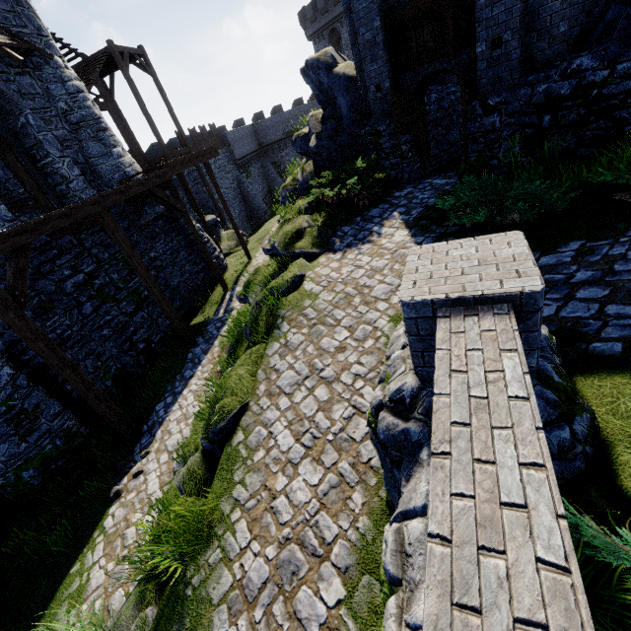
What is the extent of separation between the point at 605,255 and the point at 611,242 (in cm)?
33

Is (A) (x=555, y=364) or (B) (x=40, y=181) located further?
(B) (x=40, y=181)

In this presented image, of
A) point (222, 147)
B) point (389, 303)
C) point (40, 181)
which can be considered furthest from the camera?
point (222, 147)

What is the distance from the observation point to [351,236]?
9.48 meters

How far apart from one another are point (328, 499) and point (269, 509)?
0.93 metres

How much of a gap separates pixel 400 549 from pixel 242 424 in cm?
413

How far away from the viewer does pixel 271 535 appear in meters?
4.41

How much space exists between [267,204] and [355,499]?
1517 inches

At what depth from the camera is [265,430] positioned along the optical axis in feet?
18.6

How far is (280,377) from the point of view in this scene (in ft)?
20.9

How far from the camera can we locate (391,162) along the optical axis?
10820mm

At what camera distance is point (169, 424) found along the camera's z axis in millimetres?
8906

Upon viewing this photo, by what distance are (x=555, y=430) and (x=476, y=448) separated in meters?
1.36

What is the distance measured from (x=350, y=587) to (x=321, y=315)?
470cm

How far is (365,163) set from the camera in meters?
10.2

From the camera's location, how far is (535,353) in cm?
247

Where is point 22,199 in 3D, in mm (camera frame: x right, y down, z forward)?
(-13234, -5227, 14234)

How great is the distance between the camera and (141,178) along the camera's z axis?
36.7ft

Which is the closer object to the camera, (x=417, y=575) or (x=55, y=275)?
(x=417, y=575)

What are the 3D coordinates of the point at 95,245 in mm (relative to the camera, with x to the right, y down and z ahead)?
(-8218, -2592, 11766)

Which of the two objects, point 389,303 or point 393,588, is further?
point 389,303

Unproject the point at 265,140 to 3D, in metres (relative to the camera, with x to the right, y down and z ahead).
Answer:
(-6.06, -21.30, 38.41)

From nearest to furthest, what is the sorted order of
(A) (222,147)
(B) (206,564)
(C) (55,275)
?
(B) (206,564)
(C) (55,275)
(A) (222,147)
